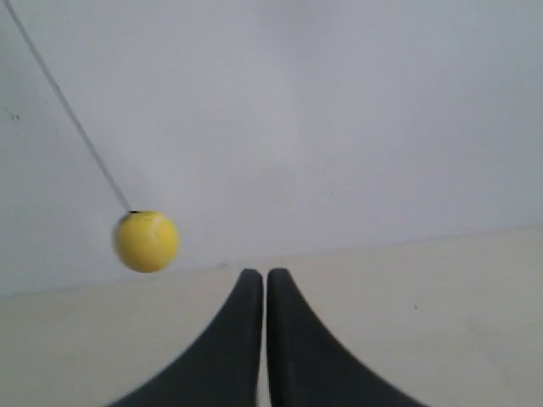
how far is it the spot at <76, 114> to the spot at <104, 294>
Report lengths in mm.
Roughly 322 millimetres.

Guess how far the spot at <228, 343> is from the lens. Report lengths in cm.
Approximately 7.8 centimetres.

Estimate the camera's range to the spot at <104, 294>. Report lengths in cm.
It's roughly 75.7 centimetres from the lens.

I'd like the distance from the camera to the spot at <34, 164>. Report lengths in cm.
Somewhere near 69.9 centimetres.

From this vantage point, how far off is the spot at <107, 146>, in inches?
26.4 inches from the camera.

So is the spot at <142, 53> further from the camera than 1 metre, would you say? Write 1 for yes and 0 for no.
0

